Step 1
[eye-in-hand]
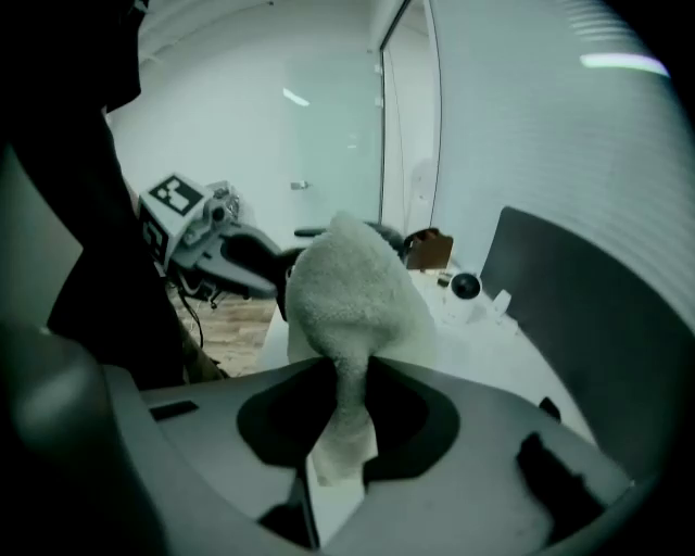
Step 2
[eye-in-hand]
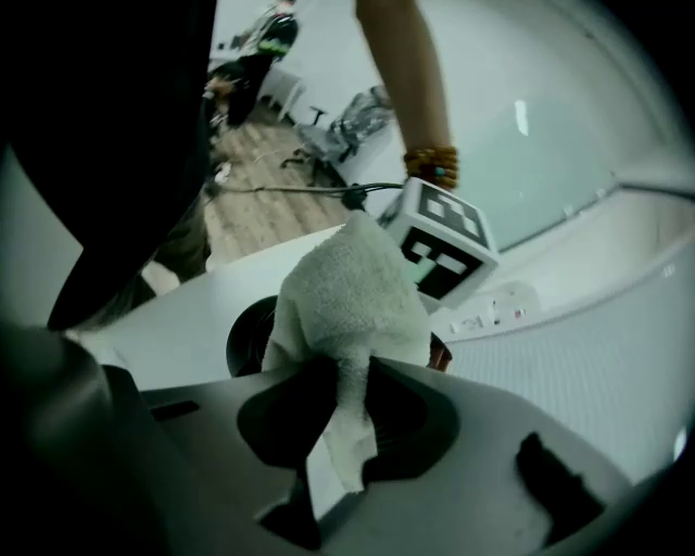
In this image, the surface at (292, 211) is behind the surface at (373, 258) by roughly 1366 millimeters.
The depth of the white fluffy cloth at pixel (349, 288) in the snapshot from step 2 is 87 millimeters.
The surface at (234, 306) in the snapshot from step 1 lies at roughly 1556 millimeters from the camera.
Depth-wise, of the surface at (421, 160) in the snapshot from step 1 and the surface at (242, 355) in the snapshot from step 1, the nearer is the surface at (242, 355) in the snapshot from step 1.
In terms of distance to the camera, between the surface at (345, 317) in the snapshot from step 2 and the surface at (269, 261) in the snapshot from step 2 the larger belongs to the surface at (269, 261) in the snapshot from step 2.
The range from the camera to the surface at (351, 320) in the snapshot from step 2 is 87 millimeters.
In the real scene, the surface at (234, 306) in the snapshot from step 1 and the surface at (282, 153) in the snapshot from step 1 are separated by 1692 millimeters, point to point.
